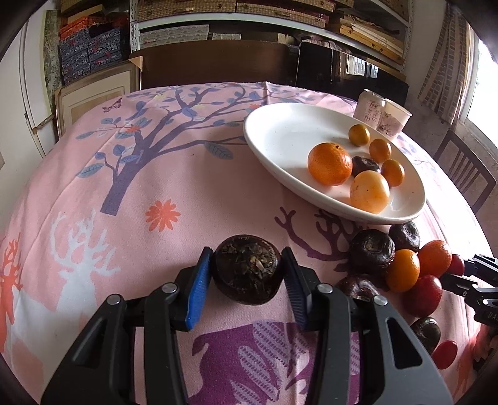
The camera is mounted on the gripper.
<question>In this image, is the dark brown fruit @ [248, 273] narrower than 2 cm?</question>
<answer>no</answer>
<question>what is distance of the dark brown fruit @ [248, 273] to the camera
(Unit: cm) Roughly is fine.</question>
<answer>10 cm or so.</answer>
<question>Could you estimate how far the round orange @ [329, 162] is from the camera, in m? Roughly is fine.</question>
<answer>The camera is 0.16 m from the round orange @ [329, 162].</answer>
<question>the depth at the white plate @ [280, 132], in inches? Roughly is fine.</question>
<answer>I'd say 10 in.</answer>
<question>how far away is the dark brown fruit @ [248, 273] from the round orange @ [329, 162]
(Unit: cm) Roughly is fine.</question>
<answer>I get 12 cm.</answer>
